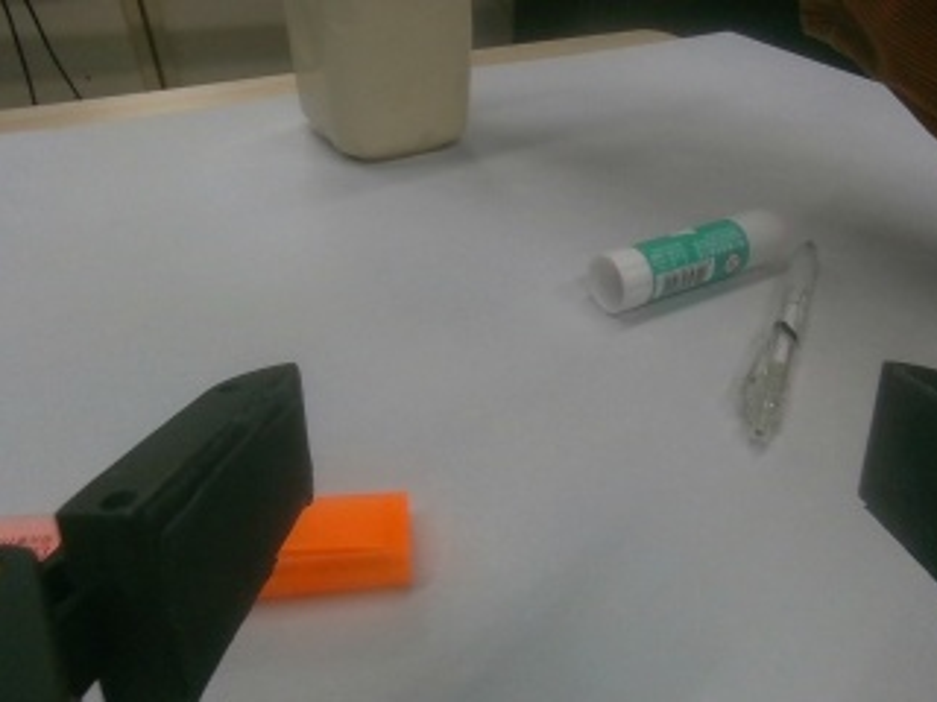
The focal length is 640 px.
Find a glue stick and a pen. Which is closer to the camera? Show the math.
Glue stick: pixel (645, 270), depth ≈ 25.7 cm
Pen: pixel (768, 378), depth ≈ 23.3 cm
Depths: 23.3 < 25.7
Closer: pen
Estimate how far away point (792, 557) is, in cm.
18.7
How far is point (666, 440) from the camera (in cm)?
21.7
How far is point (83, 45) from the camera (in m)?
1.202
